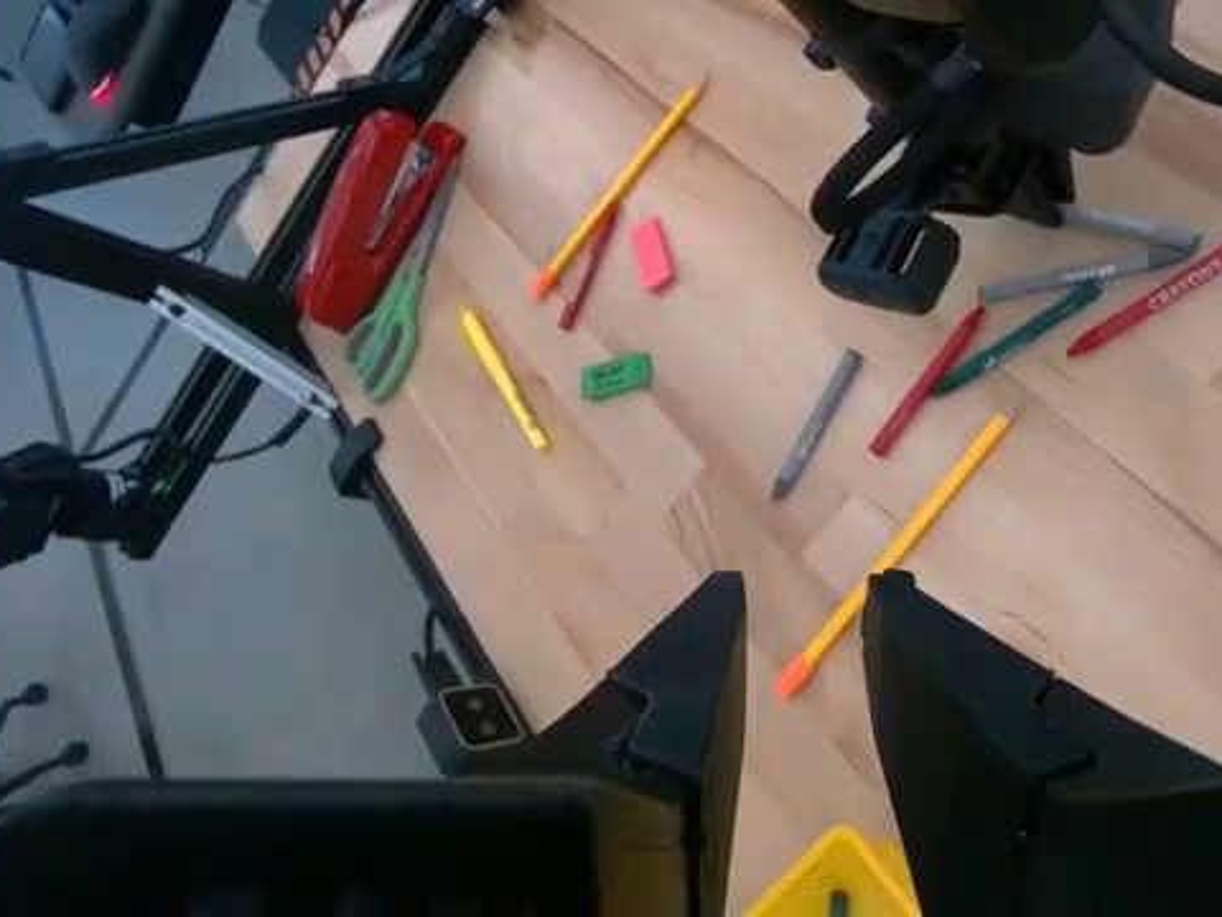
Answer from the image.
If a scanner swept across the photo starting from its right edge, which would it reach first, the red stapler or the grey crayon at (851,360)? the grey crayon
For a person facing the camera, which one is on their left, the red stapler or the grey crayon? the grey crayon
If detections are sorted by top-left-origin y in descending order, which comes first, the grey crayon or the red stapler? the grey crayon
